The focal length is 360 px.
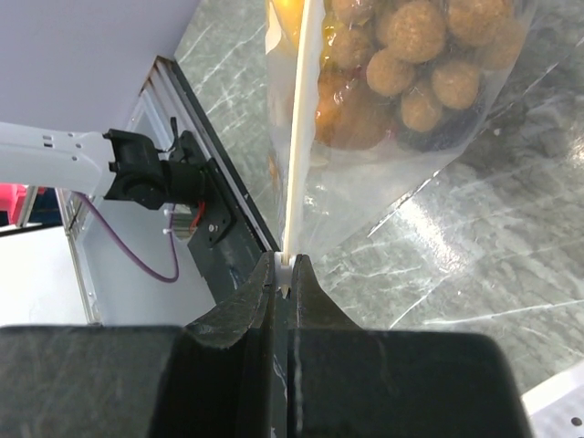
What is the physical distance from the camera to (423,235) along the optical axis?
0.33 m

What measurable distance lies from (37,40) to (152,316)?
0.49 meters

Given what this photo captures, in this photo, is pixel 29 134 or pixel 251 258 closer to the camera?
pixel 29 134

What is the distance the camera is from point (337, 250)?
389mm

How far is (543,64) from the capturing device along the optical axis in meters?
0.27

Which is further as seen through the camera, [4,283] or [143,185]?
[4,283]

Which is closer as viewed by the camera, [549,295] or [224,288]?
[549,295]

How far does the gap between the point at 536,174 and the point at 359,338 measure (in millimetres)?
299

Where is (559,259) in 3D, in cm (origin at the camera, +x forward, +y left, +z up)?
(25.9, -19.1, -3.1)

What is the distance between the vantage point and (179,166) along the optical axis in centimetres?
51.4

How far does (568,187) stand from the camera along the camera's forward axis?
25.7 centimetres

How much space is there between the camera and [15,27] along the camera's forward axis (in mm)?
537

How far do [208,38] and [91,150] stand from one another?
0.28 metres

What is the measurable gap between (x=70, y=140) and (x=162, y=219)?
0.830 ft

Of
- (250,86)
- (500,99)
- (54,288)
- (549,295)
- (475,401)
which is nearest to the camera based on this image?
(475,401)

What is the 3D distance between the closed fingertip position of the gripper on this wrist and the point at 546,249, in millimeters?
222

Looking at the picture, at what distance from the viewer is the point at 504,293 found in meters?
0.28

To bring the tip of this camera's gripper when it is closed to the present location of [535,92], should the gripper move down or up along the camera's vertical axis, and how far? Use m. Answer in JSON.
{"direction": "up", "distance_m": 0.115}

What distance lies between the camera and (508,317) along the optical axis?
278mm

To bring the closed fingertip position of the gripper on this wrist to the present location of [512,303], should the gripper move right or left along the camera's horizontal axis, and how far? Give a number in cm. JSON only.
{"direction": "right", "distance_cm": 17.2}

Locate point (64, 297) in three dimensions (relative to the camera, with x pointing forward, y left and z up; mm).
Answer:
(1050, 694, -239)

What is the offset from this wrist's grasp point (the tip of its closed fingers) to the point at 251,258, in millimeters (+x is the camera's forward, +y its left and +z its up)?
(325, 57, -36)

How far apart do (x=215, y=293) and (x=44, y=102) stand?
47.7 centimetres

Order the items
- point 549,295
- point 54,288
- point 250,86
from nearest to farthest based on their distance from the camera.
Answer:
1. point 549,295
2. point 250,86
3. point 54,288

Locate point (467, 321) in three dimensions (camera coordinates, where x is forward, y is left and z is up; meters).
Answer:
(0.298, -0.141, -0.088)

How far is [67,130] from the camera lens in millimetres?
695

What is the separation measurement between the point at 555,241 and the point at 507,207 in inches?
1.59
